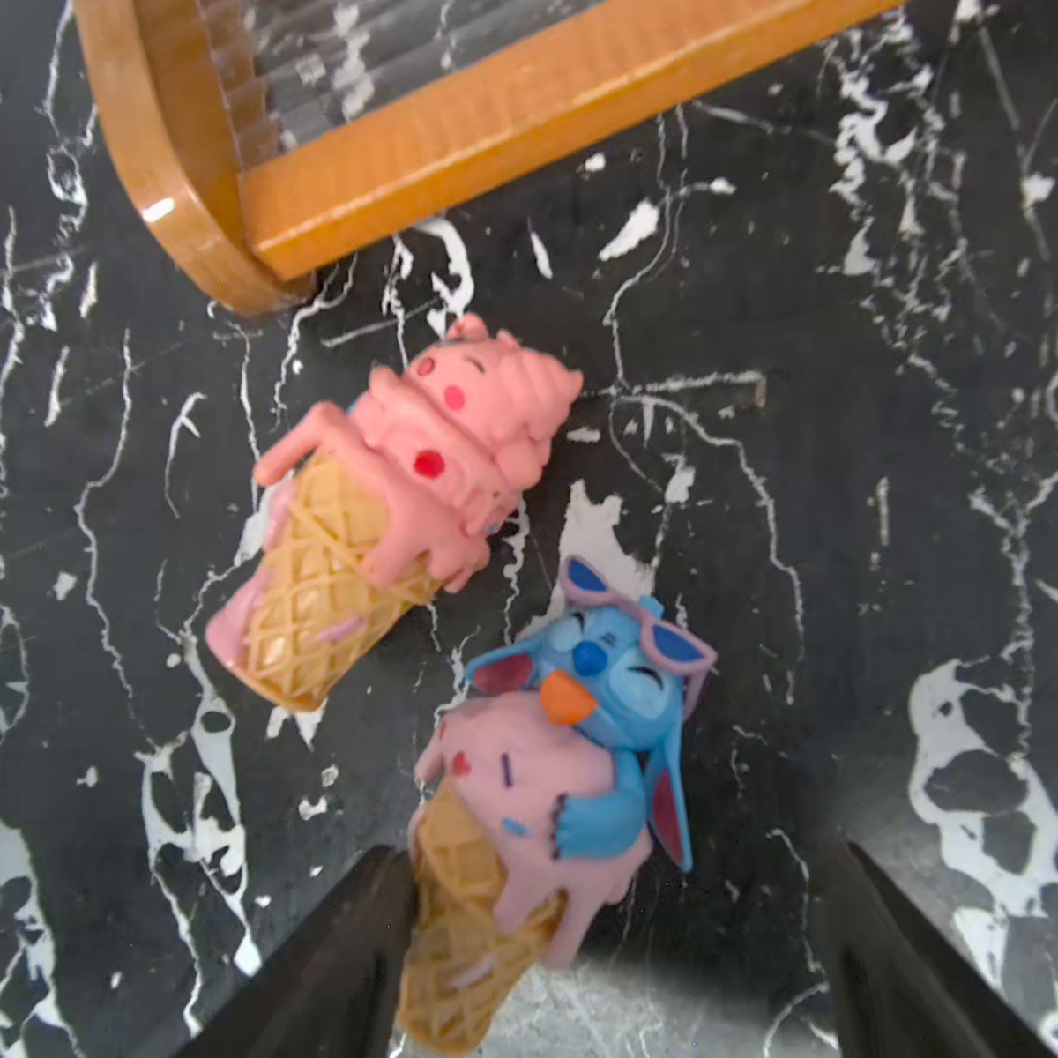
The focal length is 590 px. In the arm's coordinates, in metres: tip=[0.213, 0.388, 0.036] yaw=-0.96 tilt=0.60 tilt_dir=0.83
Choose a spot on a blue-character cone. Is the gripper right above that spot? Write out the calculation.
Blue-character cone: at (545, 787)
Going straight down, the gripper lands at: (619, 873)
Gap right in the picture: about -0.009 m
Gap up in the picture: about 0.015 m
Picture right, in the arm's axes = (cos(yaw), sin(yaw)) = (cos(-0.96), sin(-0.96)) = (0.574, -0.819)
Picture up, in the arm's axes = (-sin(yaw), cos(yaw)) = (0.819, 0.574)
Move = gap right * picture right + gap up * picture up = -0.009 * (0.574, -0.819) + 0.015 * (0.819, 0.574) = (0.007, 0.016) m
Goal = tip + move = (0.213, 0.388) + (0.007, 0.016) = (0.220, 0.404) m
Distance to move = sqrt(0.007^2 + 0.016^2) = 0.017 m
Lined up (within 0.02 m)? 0.017 < 0.02, so yes
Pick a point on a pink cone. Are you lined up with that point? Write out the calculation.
Pink cone: at (400, 514)
Going straight down, the gripper lands at: (619, 873)
Gap right in the picture: about -0.035 m
Gap up in the picture: about 0.053 m
Picture right, in the arm's axes = (cos(yaw), sin(yaw)) = (cos(-0.96), sin(-0.96)) = (0.574, -0.819)
Picture up, in the arm's axes = (-sin(yaw), cos(yaw)) = (0.819, 0.574)
Move = gap right * picture right + gap up * picture up = -0.035 * (0.574, -0.819) + 0.053 * (0.819, 0.574) = (0.023, 0.059) m
Goal = tip + move = (0.213, 0.388) + (0.023, 0.059) = (0.236, 0.447) m
Distance to move = sqrt(0.023^2 + 0.059^2) = 0.063 m
Lined up (within 0.02 m)? 0.063 >= 0.02, so no
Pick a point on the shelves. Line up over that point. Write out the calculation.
Shelves: at (434, 129)
Going straight down, the gripper lands at: (619, 873)
Gap right in the picture: about -0.036 m
Gap up in the picture: about 0.124 m
Picture right, in the arm's axes = (cos(yaw), sin(yaw)) = (cos(-0.96), sin(-0.96)) = (0.574, -0.819)
Picture up, in the arm's axes = (-sin(yaw), cos(yaw)) = (0.819, 0.574)
Move = gap right * picture right + gap up * picture up = -0.036 * (0.574, -0.819) + 0.124 * (0.819, 0.574) = (0.081, 0.101) m
Goal = tip + move = (0.213, 0.388) + (0.081, 0.101) = (0.294, 0.489) m
Distance to move = sqrt(0.081^2 + 0.101^2) = 0.129 m
Lined up before the move (within 0.02 m)? 0.129 >= 0.02, so no
